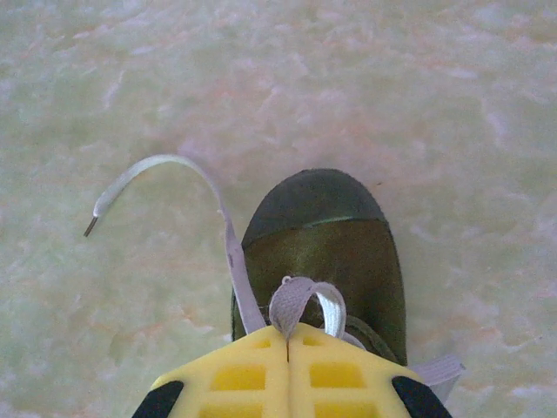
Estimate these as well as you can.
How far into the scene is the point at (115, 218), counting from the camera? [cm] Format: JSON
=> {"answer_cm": 26.6}
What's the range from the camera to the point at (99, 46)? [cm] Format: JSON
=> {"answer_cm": 31.9}
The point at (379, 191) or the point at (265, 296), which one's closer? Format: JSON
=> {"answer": "point at (265, 296)"}
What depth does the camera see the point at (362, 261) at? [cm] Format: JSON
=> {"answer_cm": 18.9}
